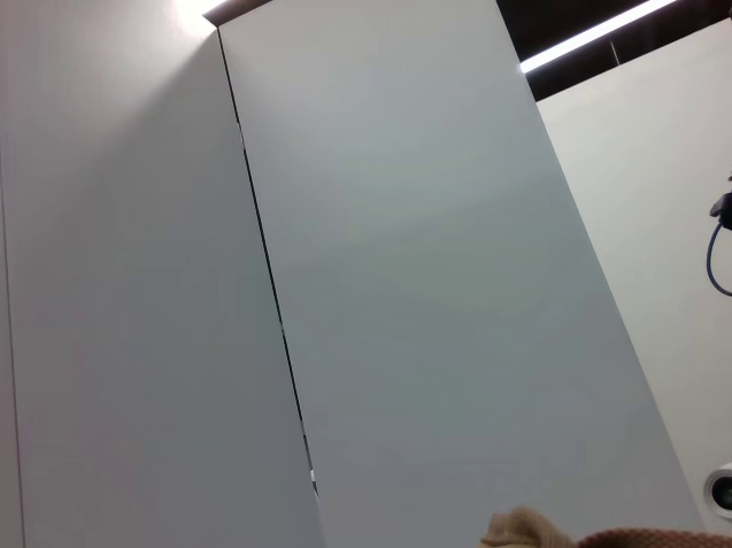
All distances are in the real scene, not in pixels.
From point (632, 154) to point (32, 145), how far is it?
2249 millimetres

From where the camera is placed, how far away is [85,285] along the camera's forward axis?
2.194ft

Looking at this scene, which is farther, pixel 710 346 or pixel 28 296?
pixel 710 346

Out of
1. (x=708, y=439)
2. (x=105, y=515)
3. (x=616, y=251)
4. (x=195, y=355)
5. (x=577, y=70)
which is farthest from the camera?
(x=577, y=70)

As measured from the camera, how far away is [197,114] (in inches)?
39.02

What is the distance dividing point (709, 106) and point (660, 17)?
1.427 metres

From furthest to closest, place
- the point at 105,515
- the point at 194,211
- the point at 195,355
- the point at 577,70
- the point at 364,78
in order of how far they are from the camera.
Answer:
the point at 577,70, the point at 364,78, the point at 194,211, the point at 195,355, the point at 105,515

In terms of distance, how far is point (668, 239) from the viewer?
2.392m

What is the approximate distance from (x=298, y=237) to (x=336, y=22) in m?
0.328

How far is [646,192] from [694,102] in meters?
0.349

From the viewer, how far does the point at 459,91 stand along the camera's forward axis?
94.8 centimetres

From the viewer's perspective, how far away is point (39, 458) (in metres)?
0.550

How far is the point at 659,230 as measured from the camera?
2.413m

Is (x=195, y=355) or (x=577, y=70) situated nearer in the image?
(x=195, y=355)

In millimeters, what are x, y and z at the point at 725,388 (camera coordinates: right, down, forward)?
(1117, 358, 2209)

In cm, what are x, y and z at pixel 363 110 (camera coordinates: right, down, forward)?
(-0.3, -23.4, 100.6)

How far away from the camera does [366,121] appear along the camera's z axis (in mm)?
1001

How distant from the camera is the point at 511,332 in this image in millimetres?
863

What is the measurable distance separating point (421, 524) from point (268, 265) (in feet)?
1.372

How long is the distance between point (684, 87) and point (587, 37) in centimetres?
129.1

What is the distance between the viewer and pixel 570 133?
2.628 m

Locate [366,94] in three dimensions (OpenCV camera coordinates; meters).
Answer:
(0.000, -0.258, 1.009)

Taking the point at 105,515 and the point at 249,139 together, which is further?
the point at 249,139
